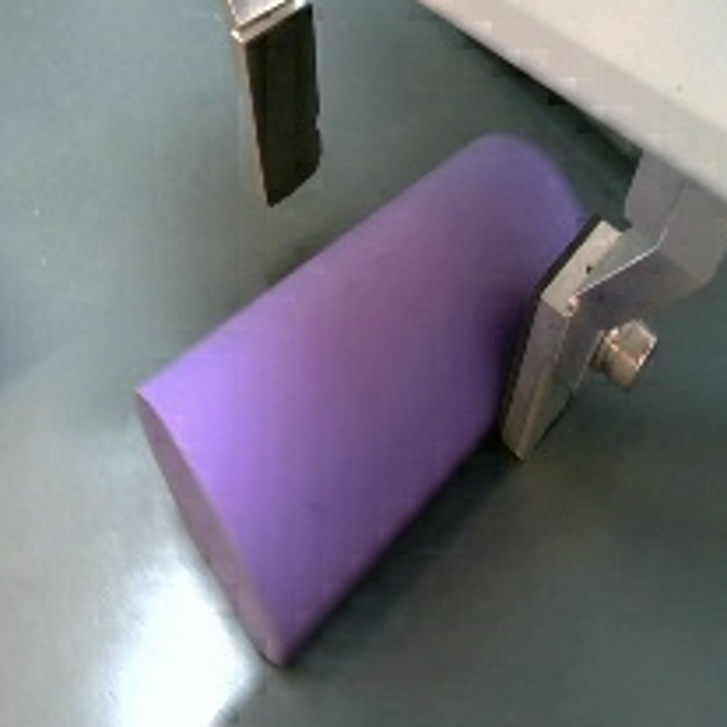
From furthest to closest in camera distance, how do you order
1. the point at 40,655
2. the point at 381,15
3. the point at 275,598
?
the point at 381,15 → the point at 40,655 → the point at 275,598

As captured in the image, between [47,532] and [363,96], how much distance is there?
0.159 m

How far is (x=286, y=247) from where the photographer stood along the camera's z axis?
0.589 feet

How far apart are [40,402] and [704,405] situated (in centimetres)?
16.3

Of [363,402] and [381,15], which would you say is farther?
[381,15]

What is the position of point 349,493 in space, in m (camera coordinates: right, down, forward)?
(-0.003, 0.018, 0.102)

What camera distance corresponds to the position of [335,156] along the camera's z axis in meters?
0.201

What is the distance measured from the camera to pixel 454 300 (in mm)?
119

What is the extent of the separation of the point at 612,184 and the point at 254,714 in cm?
18.9

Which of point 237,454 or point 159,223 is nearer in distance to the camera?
point 237,454

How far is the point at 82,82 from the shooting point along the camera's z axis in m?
0.203

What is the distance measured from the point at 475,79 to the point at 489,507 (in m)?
0.159

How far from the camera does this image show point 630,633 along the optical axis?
8.5cm

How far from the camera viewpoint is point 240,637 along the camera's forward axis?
12.6 centimetres

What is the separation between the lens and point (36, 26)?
21.4cm

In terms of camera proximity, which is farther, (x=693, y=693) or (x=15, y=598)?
(x=15, y=598)

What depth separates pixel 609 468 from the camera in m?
0.114

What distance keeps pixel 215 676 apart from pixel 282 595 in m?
0.040

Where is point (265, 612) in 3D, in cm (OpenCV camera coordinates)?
(-1.7, 3.3, 9.5)

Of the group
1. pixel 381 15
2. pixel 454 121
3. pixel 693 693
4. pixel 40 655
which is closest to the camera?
pixel 693 693

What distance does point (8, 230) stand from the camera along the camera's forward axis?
17.0 centimetres

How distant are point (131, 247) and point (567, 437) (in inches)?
5.29

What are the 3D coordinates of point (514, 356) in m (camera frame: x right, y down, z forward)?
(0.033, -0.001, 0.120)
